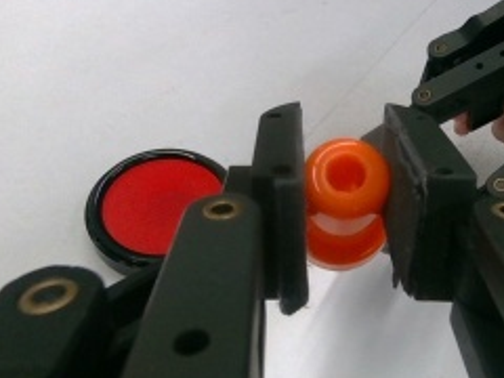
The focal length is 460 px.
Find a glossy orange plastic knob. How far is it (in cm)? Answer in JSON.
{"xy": [345, 166], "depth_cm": 10.2}
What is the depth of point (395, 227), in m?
0.095
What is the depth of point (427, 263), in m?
0.084
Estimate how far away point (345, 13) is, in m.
0.367
